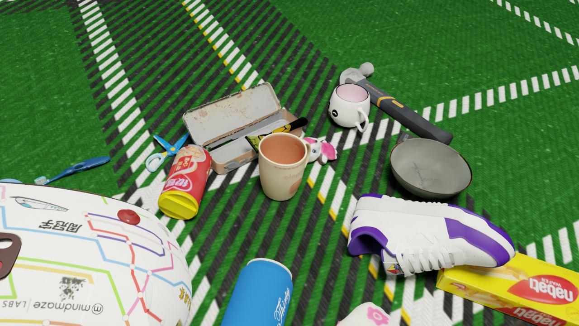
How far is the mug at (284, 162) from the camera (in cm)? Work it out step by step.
Edge pixels: (284, 132), (284, 200)
Actual size ≈ 12.2 cm
Size in the image = 200 - 132 = 68 px
Focal length ≈ 420 px
Depth = focal length × actual size / size in the image = 420 × 12.2 / 68 = 75.4 cm
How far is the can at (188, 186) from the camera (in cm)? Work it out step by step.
Edge pixels: (197, 145), (173, 218)
Actual size ≈ 13.3 cm
Size in the image = √((197 - 173)² + (218 - 145)²) = 77 px
Depth = focal length × actual size / size in the image = 420 × 13.3 / 77 = 72.5 cm
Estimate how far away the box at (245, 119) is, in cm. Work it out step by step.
Edge pixels: (194, 142), (279, 100)
Actual size ≈ 19.4 cm
Size in the image = √((279 - 194)² + (142 - 100)²) = 95 px
Depth = focal length × actual size / size in the image = 420 × 19.4 / 95 = 85.8 cm
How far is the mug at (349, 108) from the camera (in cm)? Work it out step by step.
Edge pixels: (349, 83), (349, 127)
Actual size ≈ 9.5 cm
Size in the image = 127 - 83 = 44 px
Depth = focal length × actual size / size in the image = 420 × 9.5 / 44 = 90.7 cm
